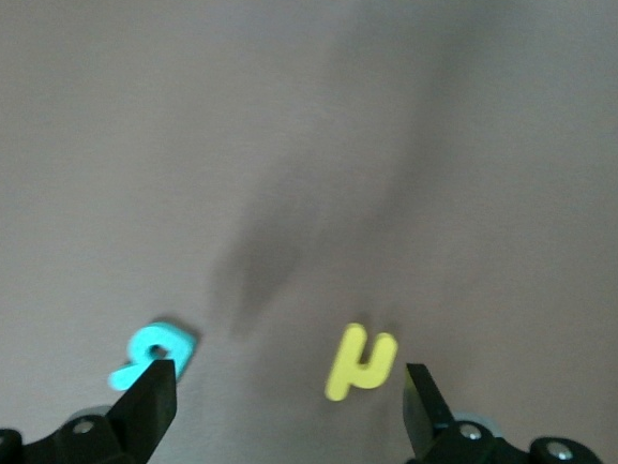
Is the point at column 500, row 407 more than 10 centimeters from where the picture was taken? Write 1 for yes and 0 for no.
1

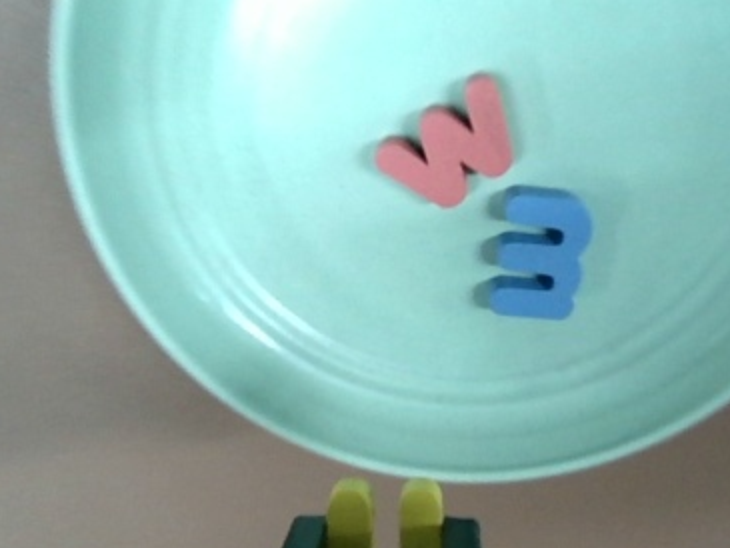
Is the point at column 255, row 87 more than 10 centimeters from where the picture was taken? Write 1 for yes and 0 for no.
1

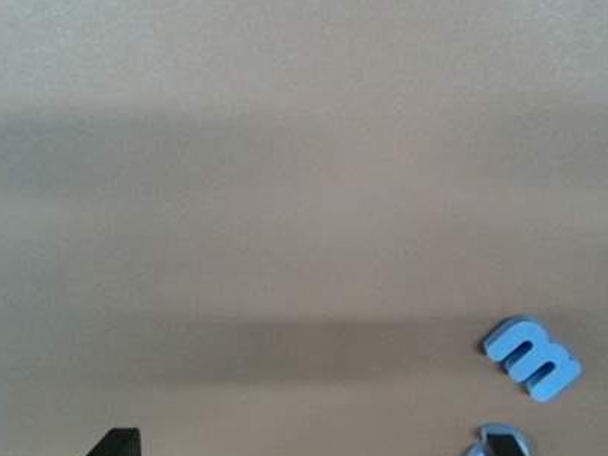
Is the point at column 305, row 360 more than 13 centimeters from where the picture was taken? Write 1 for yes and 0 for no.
1

